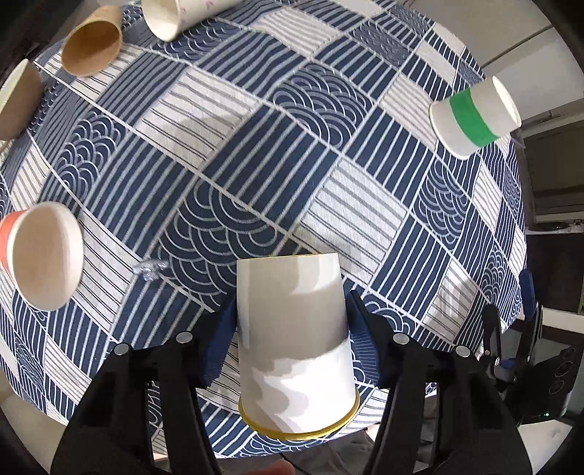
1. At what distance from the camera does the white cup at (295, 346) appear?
Approximately 91 mm.
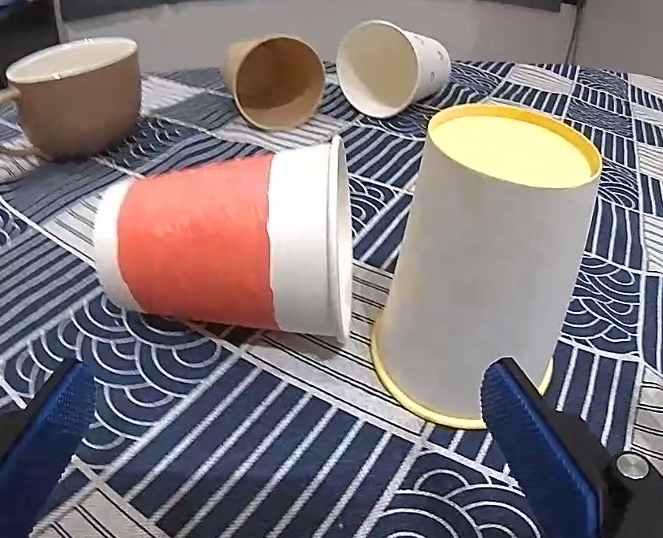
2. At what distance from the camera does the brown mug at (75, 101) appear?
Approximately 265 mm.
